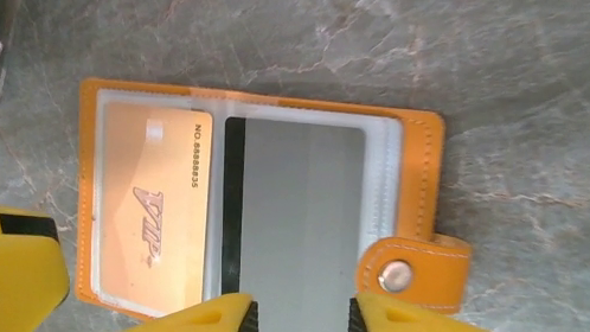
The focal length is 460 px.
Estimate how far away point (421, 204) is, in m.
0.150
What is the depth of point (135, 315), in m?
0.203
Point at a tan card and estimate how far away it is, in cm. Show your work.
Location: (156, 147)
Opposite edges: (145, 313), (158, 107)
Span in pixels = √((158 - 145)² + (313 - 107)²) = 206 px
Actual span ≈ 8.9 cm
Distance from the camera = focal length × actual span / span in pixels = 460 × 8.9 / 206 = 19.9 cm
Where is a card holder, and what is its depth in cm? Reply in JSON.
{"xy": [293, 202], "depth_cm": 16.7}
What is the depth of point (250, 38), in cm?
17.9
